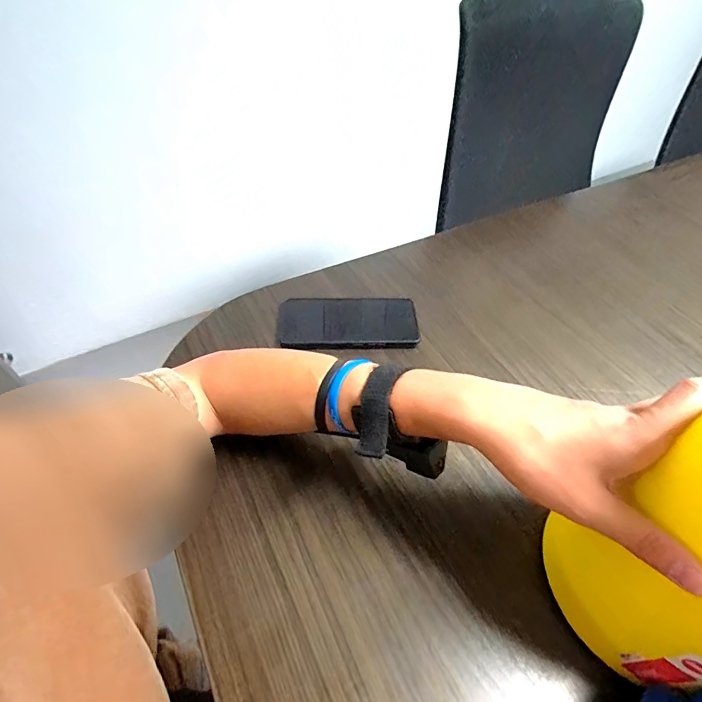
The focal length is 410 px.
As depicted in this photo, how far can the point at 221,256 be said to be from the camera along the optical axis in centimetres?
43.1

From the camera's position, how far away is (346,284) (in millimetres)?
603

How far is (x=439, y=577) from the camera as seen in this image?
0.324 m

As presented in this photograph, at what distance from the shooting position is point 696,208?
69.6 cm

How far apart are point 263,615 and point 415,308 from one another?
14.12 inches

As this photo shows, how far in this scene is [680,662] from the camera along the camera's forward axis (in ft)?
0.753

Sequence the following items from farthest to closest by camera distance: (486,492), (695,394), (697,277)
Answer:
(697,277) > (486,492) > (695,394)

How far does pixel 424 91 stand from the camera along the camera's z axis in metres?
0.558

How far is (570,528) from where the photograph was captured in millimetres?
309

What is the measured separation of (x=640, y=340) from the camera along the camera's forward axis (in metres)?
0.503

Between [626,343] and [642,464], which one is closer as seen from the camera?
[642,464]

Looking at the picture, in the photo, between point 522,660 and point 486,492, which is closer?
point 522,660

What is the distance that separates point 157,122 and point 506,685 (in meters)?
0.408

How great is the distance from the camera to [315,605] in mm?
314

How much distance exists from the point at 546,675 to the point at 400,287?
473 millimetres

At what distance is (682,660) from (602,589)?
1.93 inches

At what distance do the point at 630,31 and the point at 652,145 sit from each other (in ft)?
1.483

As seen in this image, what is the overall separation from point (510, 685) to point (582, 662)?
6.2 cm

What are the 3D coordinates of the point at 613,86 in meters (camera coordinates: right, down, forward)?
(0.498, -0.502, 0.760)

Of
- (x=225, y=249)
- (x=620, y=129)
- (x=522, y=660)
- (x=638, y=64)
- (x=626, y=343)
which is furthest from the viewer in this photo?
(x=620, y=129)

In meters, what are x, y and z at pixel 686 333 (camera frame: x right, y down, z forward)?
(0.423, -0.022, 0.498)

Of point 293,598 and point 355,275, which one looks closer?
point 293,598

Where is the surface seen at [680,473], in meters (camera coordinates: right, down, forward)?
(0.182, 0.068, 0.216)
